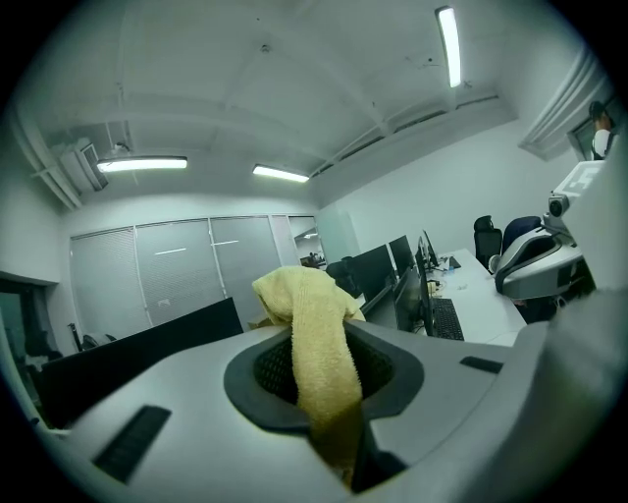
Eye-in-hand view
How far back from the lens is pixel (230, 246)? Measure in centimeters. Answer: It's 231 centimeters away.
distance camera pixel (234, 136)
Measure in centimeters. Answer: Maybe 203 centimeters.
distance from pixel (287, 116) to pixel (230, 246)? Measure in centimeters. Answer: It comes to 242 centimeters.
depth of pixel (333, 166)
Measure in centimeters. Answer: Depth: 375 centimeters.
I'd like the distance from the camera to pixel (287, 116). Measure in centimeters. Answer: Estimated at 199 centimeters.
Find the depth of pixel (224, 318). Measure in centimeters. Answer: Around 46 centimeters.
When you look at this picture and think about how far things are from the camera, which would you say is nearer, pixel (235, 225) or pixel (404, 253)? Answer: Should be pixel (404, 253).
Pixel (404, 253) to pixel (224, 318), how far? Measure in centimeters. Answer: My estimate is 170 centimeters.
